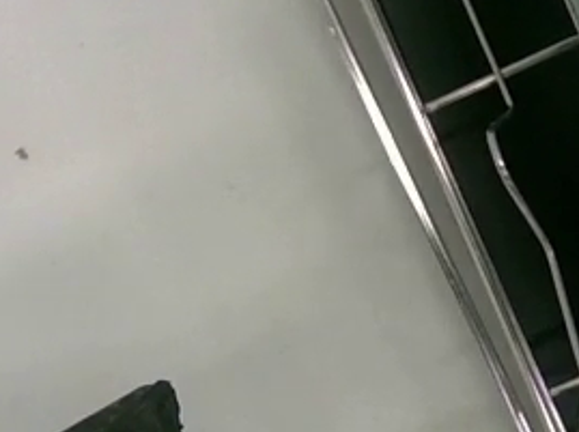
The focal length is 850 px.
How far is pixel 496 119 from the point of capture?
301mm

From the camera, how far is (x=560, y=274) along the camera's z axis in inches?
11.95

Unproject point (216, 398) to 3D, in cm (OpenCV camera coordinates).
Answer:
(-3.0, 7.6, 35.3)

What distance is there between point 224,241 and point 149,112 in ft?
0.19

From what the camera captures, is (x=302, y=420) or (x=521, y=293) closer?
(x=521, y=293)

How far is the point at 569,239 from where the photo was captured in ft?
0.99

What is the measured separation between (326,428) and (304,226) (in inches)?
3.36

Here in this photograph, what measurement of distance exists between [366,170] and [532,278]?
7.9 centimetres

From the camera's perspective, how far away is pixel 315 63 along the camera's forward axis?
337mm

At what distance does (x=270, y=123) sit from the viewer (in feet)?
1.12

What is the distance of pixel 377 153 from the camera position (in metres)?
0.34

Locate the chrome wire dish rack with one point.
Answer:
(429,196)

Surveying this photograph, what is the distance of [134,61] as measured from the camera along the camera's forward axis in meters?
0.34

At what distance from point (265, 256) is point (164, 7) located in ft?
0.34

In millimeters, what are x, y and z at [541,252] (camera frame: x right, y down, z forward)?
(93, 13, 304)

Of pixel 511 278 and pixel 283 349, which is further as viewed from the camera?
pixel 283 349

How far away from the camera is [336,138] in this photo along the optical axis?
1.110 feet
